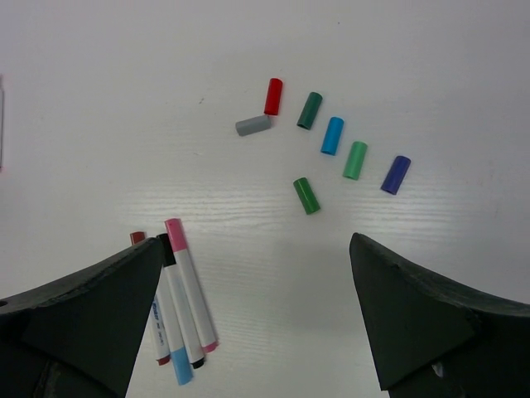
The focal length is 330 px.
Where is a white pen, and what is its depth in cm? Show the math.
Position in the image: (174, 225)
Opposite edges: (171, 219), (212, 351)
Apparent span = √((212 - 171)² + (351 - 219)²) = 138 px
Real span ≈ 12.2 cm
Depth = focal length × real span / apparent span = 330 × 12.2 / 138 = 29.2 cm
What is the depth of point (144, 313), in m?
0.128
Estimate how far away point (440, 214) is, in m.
0.258
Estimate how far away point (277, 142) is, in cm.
29.0
